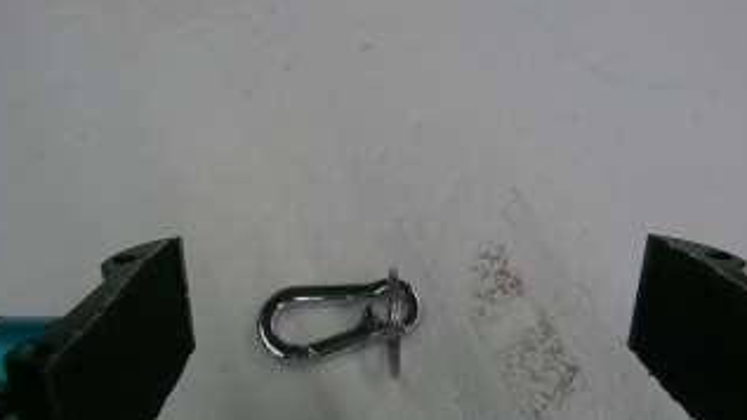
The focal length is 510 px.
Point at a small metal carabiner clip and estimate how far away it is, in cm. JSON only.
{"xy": [378, 329], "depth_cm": 14.9}
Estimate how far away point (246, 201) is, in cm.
17.4
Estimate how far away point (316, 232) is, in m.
0.170
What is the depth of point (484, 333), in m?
0.157
